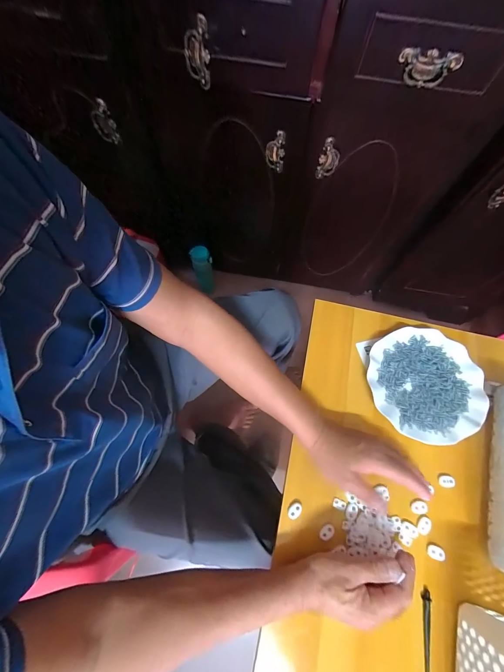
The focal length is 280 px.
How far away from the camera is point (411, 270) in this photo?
2.819 feet

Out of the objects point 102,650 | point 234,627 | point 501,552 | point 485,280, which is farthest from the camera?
point 485,280

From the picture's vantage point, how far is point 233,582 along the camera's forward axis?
329 millimetres

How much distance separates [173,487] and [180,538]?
0.074m

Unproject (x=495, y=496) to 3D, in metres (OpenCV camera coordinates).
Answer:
(0.341, 0.226, 0.390)

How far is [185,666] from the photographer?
0.742 metres

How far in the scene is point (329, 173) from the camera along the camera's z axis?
1.986ft

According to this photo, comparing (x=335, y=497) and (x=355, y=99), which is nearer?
(x=335, y=497)

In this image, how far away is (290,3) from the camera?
1.235 ft

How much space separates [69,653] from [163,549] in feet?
0.716

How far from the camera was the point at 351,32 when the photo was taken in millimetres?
404

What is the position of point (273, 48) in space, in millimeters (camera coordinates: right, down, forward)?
(34, -442, 428)

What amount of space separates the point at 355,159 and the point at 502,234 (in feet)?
1.370

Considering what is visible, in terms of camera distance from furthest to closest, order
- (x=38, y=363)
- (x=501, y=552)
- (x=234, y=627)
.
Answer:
(x=501, y=552), (x=234, y=627), (x=38, y=363)

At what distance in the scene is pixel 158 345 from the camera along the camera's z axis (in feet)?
1.677

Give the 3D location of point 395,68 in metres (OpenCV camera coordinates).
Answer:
(0.220, -0.409, 0.426)

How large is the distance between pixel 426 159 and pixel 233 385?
650mm

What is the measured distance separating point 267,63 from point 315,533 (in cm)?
71.1

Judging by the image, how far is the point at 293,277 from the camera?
991 millimetres

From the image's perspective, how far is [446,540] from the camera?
390 mm

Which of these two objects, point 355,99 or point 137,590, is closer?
point 137,590

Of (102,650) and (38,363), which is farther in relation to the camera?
(102,650)

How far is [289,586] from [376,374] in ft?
1.005
